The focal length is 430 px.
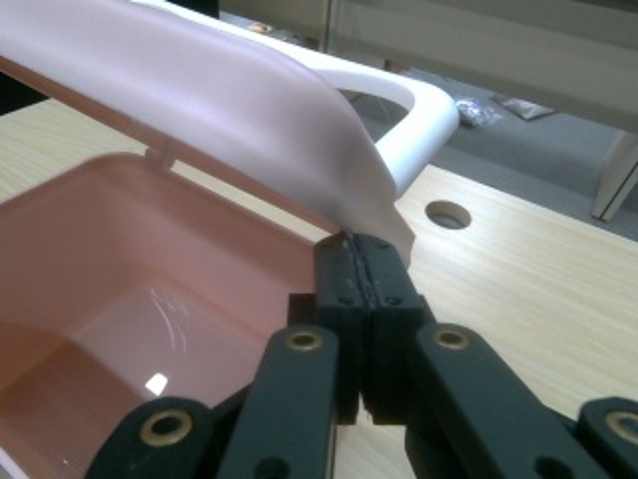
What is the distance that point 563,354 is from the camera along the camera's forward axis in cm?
34.9

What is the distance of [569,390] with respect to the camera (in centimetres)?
32.6

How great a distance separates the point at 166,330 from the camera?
13.11 inches

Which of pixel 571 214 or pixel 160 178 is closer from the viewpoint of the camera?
pixel 160 178

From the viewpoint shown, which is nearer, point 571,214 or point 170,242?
point 170,242

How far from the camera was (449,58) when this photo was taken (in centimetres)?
153.7

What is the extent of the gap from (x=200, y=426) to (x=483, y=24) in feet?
5.36

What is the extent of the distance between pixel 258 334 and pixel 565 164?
6.127 feet

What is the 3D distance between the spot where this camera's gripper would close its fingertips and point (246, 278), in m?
0.20

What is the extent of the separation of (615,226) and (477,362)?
1.71 meters

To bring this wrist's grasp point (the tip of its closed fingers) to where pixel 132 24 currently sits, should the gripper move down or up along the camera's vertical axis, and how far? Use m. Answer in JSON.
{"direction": "up", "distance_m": 0.056}

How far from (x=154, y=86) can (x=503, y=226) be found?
0.44 metres

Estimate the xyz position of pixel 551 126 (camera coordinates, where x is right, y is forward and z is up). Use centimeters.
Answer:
(109.8, 206.1, 53.4)

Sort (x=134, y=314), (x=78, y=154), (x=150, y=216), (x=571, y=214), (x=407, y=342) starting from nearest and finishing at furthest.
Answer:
(x=407, y=342) → (x=150, y=216) → (x=134, y=314) → (x=78, y=154) → (x=571, y=214)

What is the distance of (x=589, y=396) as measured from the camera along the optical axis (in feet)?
1.06

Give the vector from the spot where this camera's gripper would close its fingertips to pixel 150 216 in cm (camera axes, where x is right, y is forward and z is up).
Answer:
(-13.0, 20.2, 2.3)

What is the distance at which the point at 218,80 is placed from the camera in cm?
9.4

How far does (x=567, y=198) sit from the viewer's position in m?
1.63

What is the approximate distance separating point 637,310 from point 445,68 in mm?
1371

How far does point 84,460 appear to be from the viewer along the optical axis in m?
0.26

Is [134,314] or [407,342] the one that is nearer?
[407,342]

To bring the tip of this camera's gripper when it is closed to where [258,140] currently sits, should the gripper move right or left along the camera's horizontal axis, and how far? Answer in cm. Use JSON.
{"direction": "left", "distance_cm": 2.0}

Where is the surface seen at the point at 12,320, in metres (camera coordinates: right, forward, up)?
(-0.200, 0.276, -0.053)

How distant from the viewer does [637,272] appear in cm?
42.8

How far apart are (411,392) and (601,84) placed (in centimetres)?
157.4

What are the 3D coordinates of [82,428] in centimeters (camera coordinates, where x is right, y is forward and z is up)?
(-15.3, 27.5, -12.2)

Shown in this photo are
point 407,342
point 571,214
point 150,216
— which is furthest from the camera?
point 571,214
